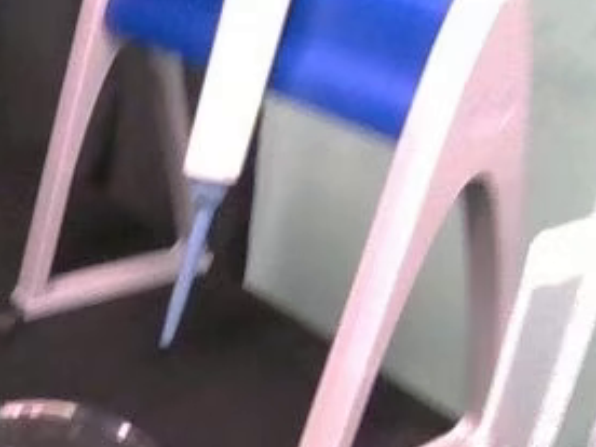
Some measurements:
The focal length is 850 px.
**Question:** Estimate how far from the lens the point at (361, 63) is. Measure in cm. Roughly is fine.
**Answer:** The camera is 40 centimetres from the point at (361, 63).

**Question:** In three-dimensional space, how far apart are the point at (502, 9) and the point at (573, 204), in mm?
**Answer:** About 480 millimetres, straight-line.

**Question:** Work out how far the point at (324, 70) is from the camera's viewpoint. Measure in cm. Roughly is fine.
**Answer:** That's 42 centimetres.

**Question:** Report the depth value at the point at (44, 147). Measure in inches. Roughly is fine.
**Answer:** That's 36 inches.

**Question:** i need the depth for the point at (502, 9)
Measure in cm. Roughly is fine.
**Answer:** 35 centimetres from the camera.

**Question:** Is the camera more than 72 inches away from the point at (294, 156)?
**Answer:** No.

